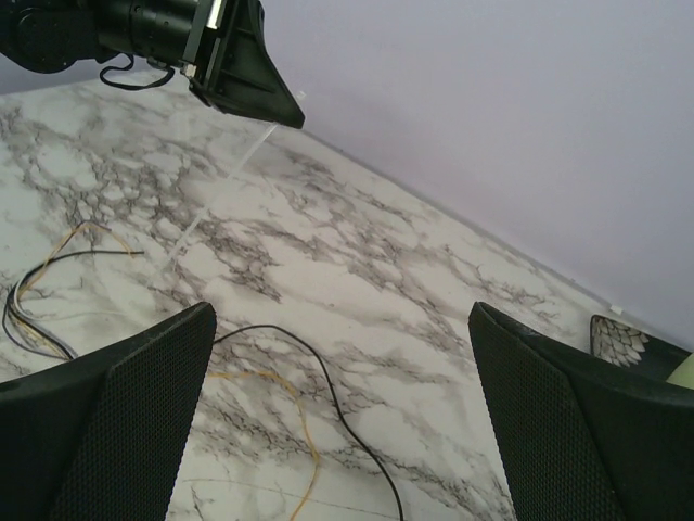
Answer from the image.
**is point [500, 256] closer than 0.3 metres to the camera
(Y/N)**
N

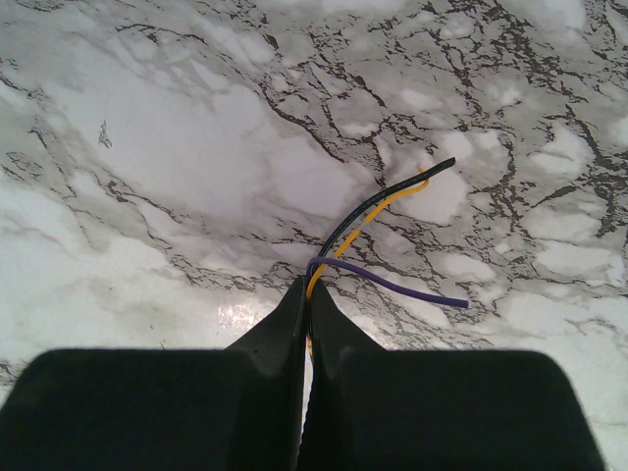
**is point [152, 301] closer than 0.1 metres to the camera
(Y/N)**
N

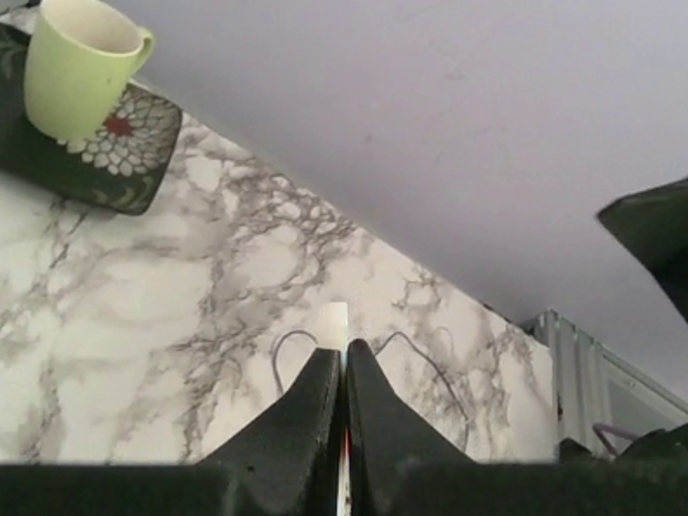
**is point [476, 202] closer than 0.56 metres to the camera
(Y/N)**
N

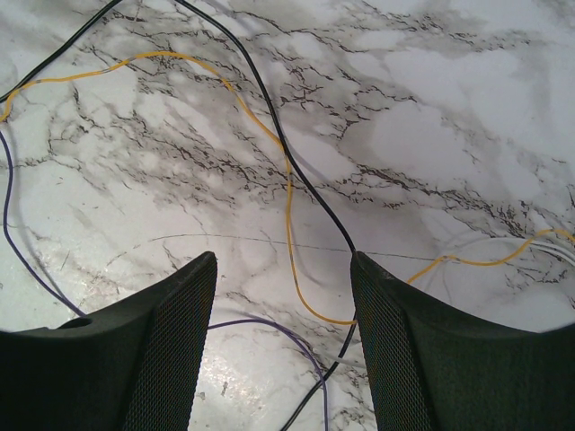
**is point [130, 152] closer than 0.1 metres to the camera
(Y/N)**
N

